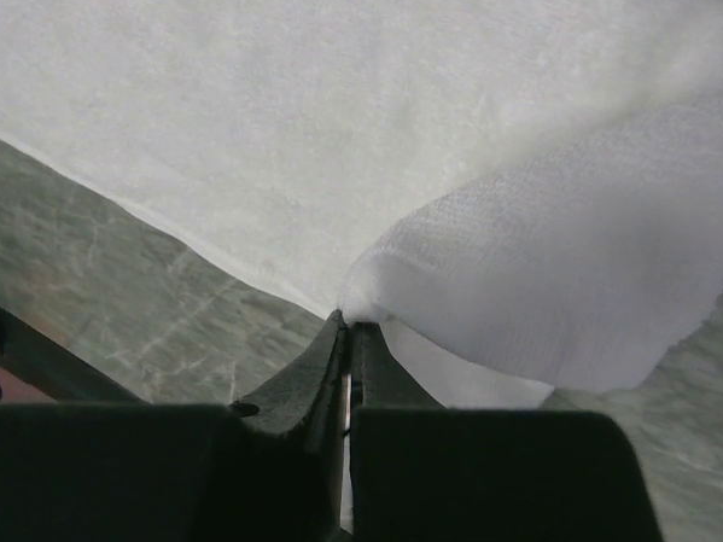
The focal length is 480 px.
<question>I want to know how far the surface at <293, 531> is from the camera. Report lengths in inches.</question>
<answer>2.4 inches</answer>
<question>Please estimate how far the surface at <11, 9> lies from the surface at <15, 347>. Report lengths in inches.</question>
<answer>15.0 inches</answer>
<question>Where along the depth axis is the surface at <121, 83>, counting from the camera? Report lengths in inches.</question>
<answer>7.9 inches</answer>
